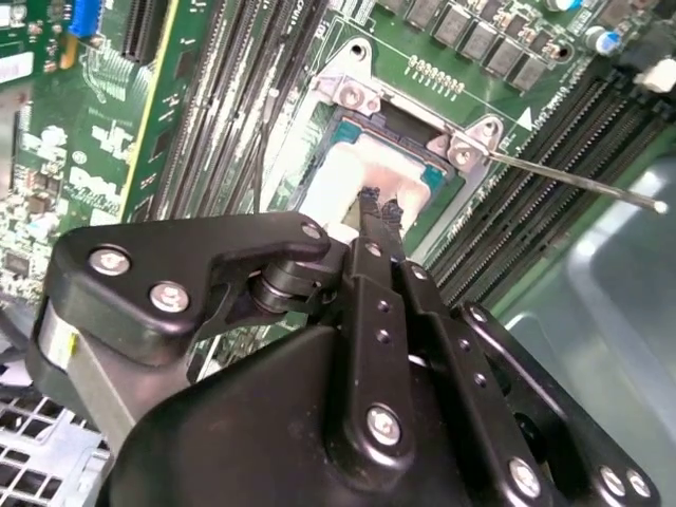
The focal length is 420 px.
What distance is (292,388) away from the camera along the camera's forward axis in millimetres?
69

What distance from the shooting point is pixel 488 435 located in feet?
0.228

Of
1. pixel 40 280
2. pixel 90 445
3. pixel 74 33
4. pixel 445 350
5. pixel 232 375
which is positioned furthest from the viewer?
pixel 90 445

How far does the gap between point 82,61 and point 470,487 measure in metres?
0.176

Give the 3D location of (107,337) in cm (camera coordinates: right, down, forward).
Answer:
(-3.7, 1.4, 6.7)

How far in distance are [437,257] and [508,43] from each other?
3.45 inches

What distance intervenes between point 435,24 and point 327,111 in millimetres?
46

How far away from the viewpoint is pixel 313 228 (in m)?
0.115

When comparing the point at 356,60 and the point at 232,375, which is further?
the point at 356,60

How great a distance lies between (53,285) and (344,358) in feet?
0.164

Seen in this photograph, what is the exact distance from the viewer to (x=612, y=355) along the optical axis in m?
0.145

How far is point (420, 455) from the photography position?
0.069 metres

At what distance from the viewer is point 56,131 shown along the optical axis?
165mm

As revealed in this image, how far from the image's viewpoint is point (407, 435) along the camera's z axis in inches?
2.45

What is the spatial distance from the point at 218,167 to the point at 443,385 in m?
0.123

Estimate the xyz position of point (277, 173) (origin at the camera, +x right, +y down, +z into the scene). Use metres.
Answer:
(-0.024, -0.031, 0.168)

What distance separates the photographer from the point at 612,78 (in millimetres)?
130

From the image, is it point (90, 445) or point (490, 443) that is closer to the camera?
point (490, 443)

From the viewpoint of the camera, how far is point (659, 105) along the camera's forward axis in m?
0.135

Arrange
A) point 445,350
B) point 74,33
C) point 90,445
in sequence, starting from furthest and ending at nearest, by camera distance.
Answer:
point 90,445 > point 74,33 > point 445,350

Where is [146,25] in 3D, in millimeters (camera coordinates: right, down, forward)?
(-61, -73, 133)

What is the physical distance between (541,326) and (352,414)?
0.148 meters

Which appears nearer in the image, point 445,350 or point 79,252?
point 79,252
